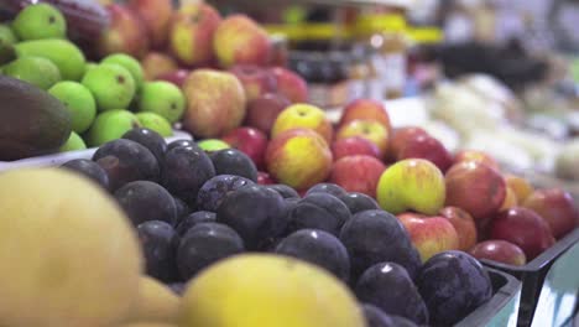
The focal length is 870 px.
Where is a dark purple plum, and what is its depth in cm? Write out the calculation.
Location: (377, 242)
Opposite edges: (342, 228), (420, 259)
Apparent size = √((420 − 342)² + (259 − 228)²) = 84 px
Real size ≈ 6.2 cm
Distance = focal length × real size / apparent size = 870 × 6.2 / 84 = 64.2 cm
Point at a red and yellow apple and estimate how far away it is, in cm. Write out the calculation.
Location: (213, 103)
Opposite edges: (212, 136), (213, 71)
Apparent size = √((213 − 212)² + (136 − 71)²) = 65 px
Real size ≈ 7.4 cm
Distance = focal length × real size / apparent size = 870 × 7.4 / 65 = 99.0 cm
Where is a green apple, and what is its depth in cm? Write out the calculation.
Location: (412, 187)
Opposite edges: (376, 188), (444, 186)
Apparent size = √((444 − 376)² + (188 − 186)²) = 68 px
Real size ≈ 6.4 cm
Distance = focal length × real size / apparent size = 870 × 6.4 / 68 = 81.9 cm
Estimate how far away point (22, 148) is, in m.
0.746
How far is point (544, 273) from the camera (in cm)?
75.5
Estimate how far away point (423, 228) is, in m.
0.765
